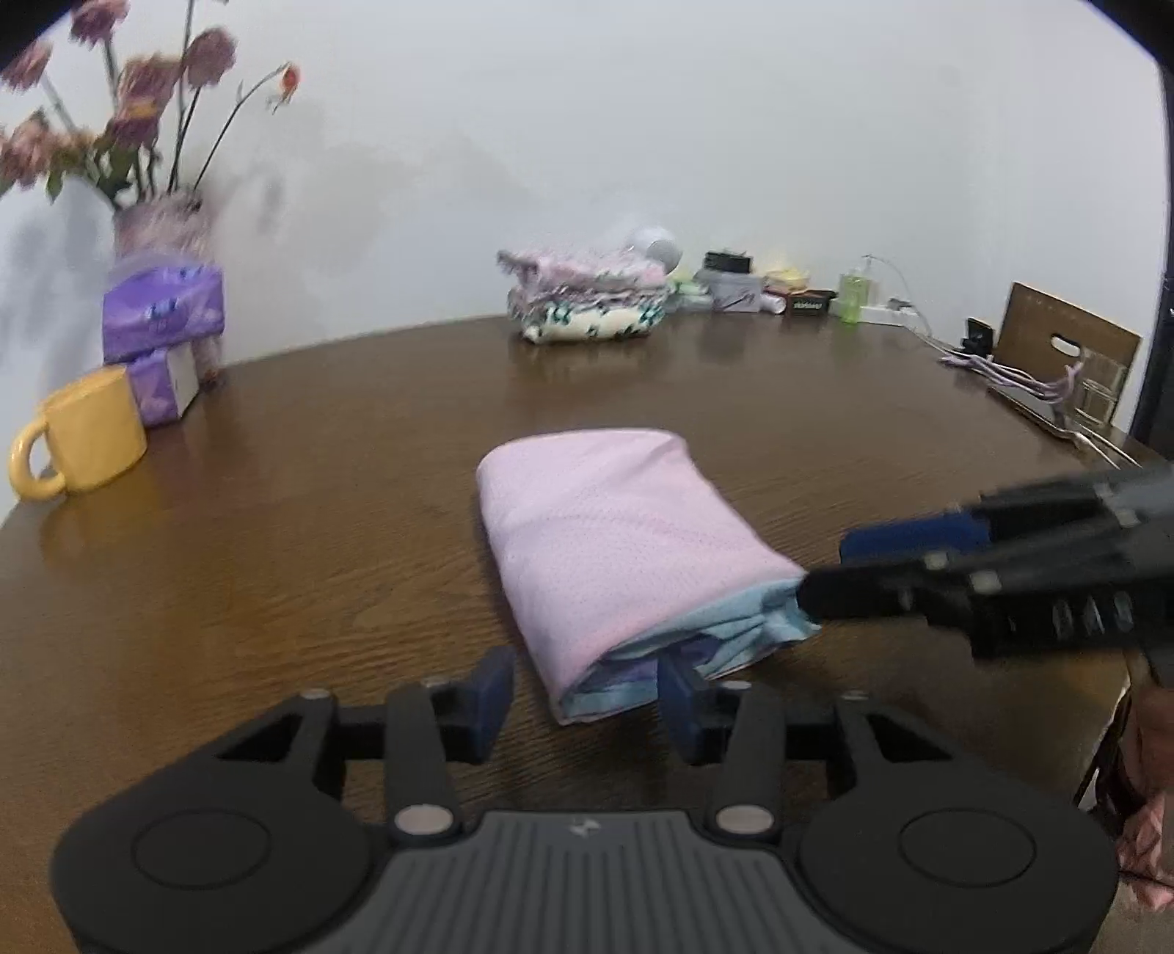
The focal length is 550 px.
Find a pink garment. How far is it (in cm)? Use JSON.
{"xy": [609, 534], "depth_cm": 18.8}
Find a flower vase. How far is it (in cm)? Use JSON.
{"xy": [169, 223], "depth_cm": 39.8}
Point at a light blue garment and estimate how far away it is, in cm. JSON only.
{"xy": [743, 627], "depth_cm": 17.1}
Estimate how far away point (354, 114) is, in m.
0.517
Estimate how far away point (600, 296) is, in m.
0.583
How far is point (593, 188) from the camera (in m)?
0.713
